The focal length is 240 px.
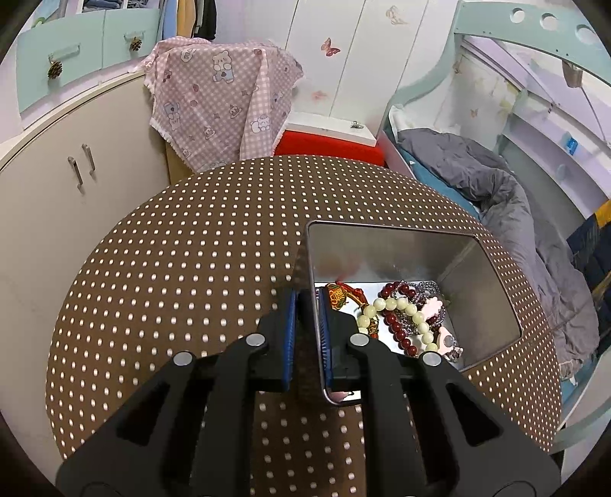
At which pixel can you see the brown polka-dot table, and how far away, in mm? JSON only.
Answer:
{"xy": [191, 268], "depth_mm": 166}

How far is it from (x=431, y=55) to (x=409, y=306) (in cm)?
176.6

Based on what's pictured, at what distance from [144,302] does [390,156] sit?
58.99 inches

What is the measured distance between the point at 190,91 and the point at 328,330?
0.978 meters

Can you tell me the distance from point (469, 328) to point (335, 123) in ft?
4.886

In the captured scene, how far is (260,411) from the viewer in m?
0.109

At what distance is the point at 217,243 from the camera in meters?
0.189

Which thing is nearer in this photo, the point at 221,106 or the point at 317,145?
the point at 221,106

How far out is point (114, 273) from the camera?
0.142 m

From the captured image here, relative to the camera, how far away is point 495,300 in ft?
0.418

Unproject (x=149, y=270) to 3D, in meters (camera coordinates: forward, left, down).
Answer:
(0.155, 0.124, 0.027)

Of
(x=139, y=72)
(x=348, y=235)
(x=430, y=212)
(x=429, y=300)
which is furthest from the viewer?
(x=139, y=72)

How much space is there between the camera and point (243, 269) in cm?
17.7

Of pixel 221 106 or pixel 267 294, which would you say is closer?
pixel 267 294

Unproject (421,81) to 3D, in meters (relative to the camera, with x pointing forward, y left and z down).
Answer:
(1.234, -0.791, -1.074)

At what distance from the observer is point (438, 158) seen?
1.091m

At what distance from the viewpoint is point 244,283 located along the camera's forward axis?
0.169 metres

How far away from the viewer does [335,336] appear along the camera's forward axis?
0.080 metres
